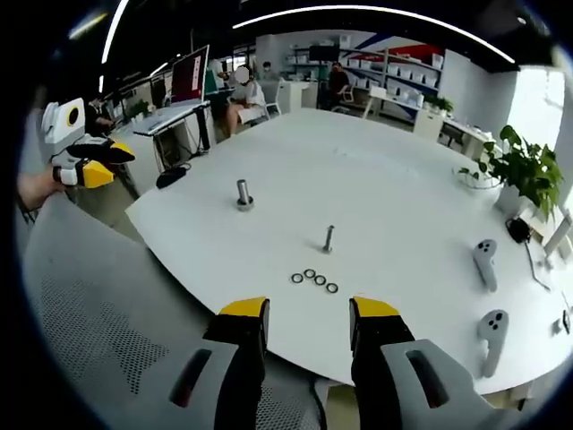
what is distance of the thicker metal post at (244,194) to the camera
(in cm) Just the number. 37.2
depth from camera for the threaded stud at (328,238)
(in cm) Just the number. 30.0
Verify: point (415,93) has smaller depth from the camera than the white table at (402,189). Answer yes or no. no
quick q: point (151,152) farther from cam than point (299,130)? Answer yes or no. yes
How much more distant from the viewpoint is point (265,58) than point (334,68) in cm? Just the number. 126.0
